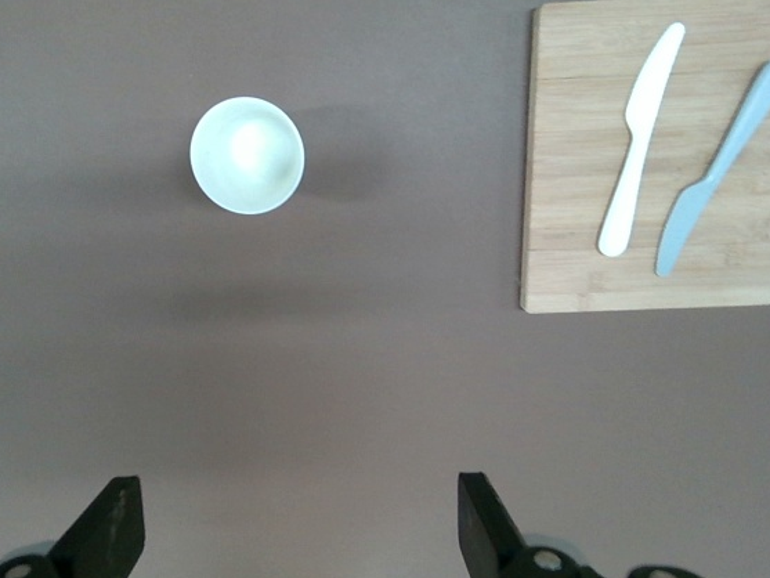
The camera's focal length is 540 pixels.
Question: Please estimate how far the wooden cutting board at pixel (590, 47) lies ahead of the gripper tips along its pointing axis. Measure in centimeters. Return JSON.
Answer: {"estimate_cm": 24.7}

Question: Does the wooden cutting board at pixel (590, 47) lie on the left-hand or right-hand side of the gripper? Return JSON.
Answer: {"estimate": "right"}

